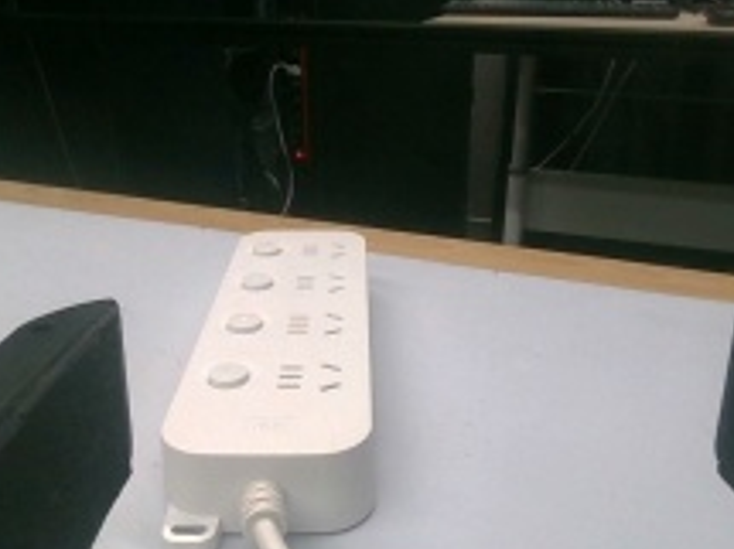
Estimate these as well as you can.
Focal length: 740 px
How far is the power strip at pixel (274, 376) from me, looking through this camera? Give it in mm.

266

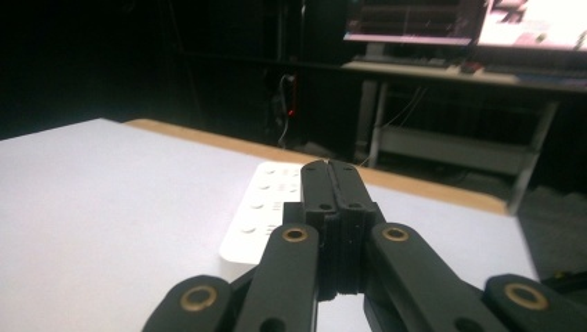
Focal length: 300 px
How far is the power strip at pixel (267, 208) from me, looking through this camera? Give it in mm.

320

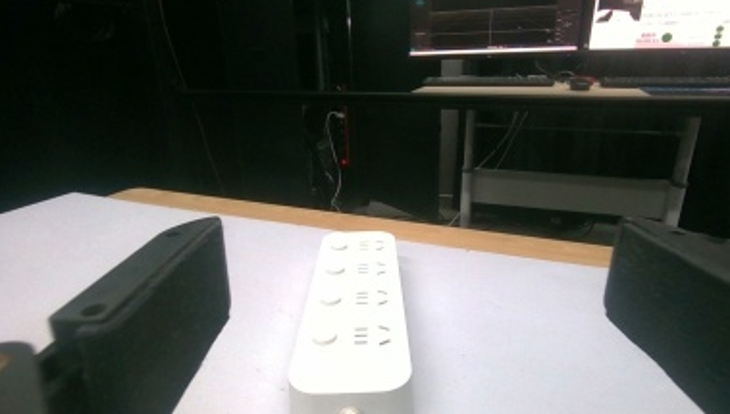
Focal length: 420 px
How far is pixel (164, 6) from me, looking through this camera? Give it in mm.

1520

